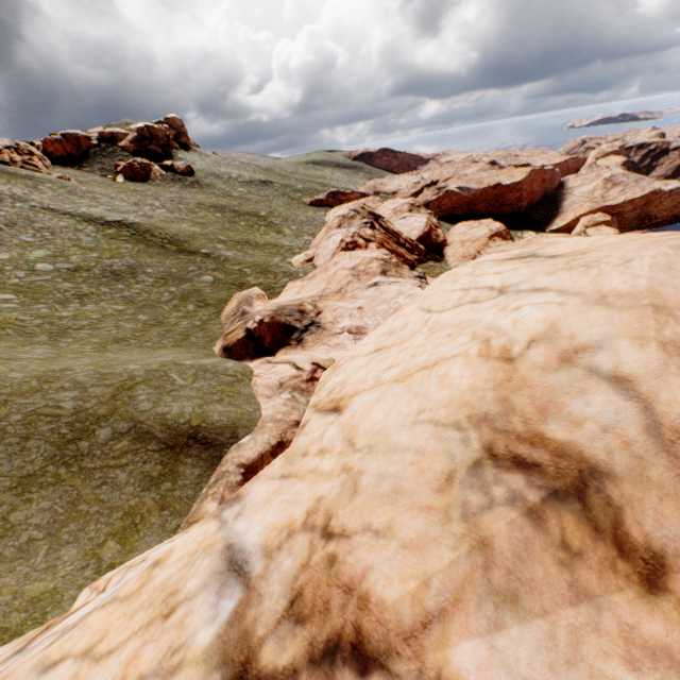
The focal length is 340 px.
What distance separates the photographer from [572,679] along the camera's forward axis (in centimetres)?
206

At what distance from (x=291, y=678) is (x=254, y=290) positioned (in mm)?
29239

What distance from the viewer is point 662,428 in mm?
2711

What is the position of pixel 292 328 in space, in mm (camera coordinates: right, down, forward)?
(-3644, -860, 26203)

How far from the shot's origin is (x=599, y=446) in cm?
276

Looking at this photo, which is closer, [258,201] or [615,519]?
[615,519]

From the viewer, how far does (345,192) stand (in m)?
70.8

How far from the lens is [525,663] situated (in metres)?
2.17

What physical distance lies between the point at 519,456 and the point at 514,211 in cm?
8719

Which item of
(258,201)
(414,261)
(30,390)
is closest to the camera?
(30,390)

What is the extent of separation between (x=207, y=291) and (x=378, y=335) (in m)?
29.8

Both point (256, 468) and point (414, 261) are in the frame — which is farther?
point (414, 261)

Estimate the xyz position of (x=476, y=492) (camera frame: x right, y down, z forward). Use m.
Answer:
(1.16, 1.30, 2.90)

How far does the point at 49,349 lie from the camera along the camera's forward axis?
2039 cm

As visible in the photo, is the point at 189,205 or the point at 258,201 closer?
the point at 189,205

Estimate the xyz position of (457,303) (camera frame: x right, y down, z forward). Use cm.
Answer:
(200, -63, 580)

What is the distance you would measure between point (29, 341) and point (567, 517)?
1085 inches

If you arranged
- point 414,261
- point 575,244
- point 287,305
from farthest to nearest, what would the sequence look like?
point 414,261, point 287,305, point 575,244

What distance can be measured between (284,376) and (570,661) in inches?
746

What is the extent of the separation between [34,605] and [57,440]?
588cm

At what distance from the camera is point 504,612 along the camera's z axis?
7.75 ft

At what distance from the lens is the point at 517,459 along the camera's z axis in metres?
2.97

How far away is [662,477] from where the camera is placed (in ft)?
8.37
